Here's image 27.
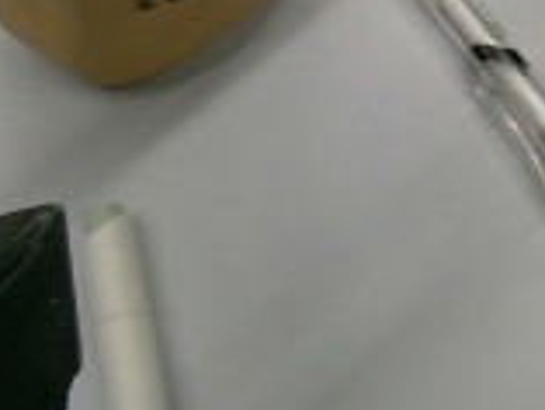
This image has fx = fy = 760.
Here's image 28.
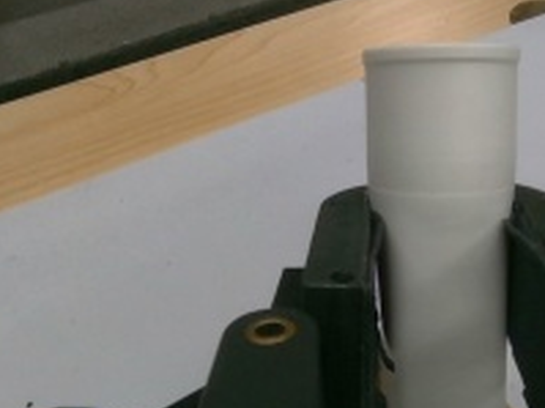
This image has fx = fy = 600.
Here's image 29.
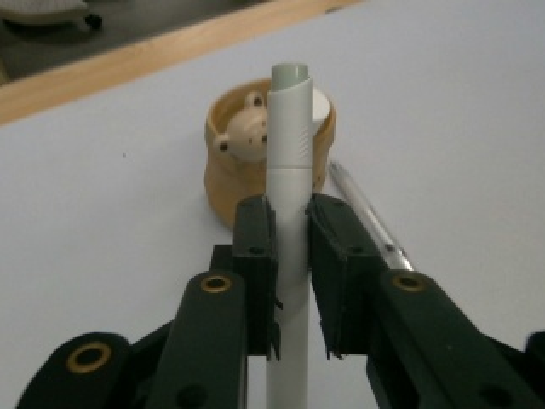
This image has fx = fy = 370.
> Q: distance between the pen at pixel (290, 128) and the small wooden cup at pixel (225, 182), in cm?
12.8
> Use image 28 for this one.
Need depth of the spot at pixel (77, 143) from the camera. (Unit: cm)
33.3
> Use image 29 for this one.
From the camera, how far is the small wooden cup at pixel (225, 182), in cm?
22.3
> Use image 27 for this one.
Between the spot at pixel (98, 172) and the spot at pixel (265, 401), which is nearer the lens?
spot at pixel (265, 401)
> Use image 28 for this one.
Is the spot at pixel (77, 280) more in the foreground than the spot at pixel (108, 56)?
yes
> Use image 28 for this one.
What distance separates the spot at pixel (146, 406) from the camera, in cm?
21.9
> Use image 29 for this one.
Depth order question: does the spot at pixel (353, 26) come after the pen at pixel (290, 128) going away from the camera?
yes
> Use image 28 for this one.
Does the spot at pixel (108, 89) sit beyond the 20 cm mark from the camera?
yes
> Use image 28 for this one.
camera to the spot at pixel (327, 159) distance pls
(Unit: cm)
28.0
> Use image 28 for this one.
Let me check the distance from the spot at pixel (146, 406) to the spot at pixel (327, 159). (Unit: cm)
13.0
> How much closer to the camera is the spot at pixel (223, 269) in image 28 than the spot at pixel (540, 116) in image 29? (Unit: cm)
9.9
